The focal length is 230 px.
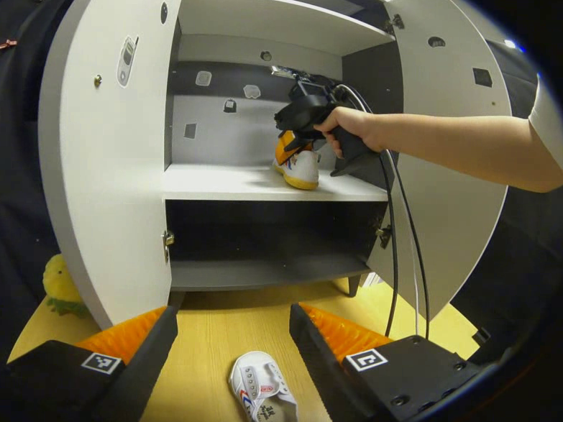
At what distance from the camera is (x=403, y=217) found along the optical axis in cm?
42.6

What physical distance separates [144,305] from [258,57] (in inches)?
25.54

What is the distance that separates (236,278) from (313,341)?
337mm

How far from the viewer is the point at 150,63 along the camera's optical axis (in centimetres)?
15.9

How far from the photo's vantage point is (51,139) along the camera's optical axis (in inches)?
2.16

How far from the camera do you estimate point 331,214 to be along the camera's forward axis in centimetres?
69.1

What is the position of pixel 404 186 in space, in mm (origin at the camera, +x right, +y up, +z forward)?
(257, 51, 423)

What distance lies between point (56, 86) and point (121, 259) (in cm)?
14.4

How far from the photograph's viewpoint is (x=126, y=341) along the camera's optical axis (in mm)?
80

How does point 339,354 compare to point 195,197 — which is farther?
point 195,197

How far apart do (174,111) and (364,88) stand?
49.5 centimetres

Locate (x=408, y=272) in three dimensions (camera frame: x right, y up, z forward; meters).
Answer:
(0.265, -0.138, 0.399)

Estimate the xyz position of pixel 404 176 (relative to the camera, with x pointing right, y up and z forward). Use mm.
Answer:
(258, 74, 421)

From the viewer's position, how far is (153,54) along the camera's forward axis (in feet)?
0.523

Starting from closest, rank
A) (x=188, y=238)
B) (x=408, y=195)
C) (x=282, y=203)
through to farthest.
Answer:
(x=408, y=195), (x=188, y=238), (x=282, y=203)

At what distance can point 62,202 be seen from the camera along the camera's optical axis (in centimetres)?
6.8

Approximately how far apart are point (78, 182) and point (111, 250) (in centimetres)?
6.7

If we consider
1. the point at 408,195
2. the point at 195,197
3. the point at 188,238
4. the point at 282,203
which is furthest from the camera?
the point at 282,203

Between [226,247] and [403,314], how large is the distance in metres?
0.525

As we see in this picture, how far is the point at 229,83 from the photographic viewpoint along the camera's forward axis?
1.567 feet

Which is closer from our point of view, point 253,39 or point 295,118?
point 295,118

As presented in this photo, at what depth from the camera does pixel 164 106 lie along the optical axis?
25.9 centimetres

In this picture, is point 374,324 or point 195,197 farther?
point 374,324
